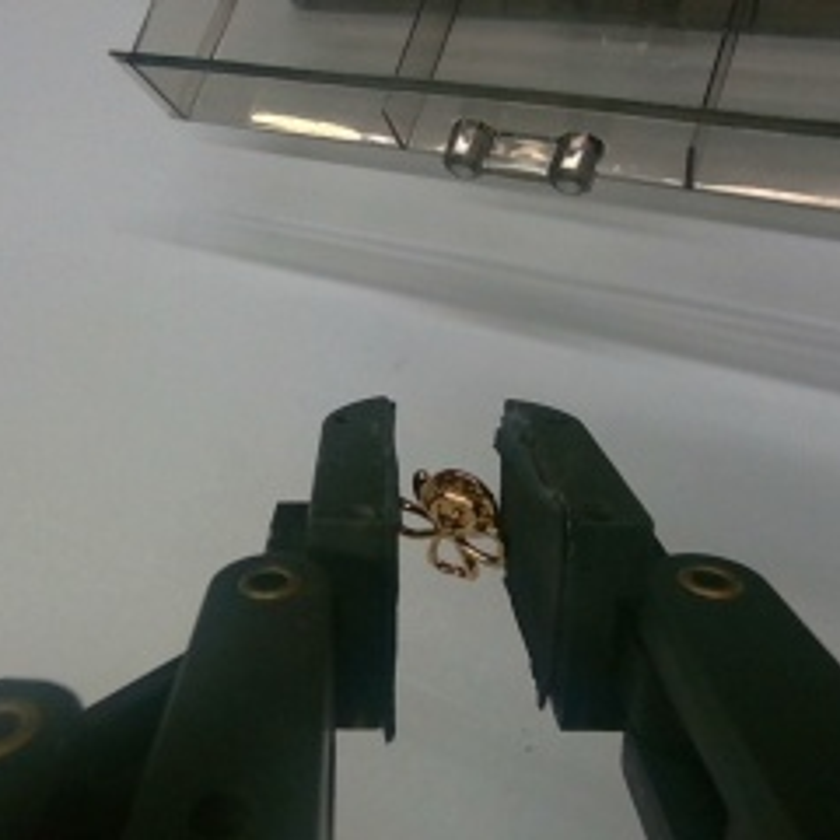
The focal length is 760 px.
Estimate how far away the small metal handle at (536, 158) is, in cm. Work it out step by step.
True size ≈ 3.4 cm
Endpoints: (445, 147), (595, 166)
Size in pixels = √((595 − 445)² + (166 − 147)²) = 151 px
Distance = focal length × true size / size in pixels = 760 × 3.4 / 151 = 17.1 cm
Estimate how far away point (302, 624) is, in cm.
6.6
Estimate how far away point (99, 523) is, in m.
0.23
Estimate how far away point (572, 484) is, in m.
0.08
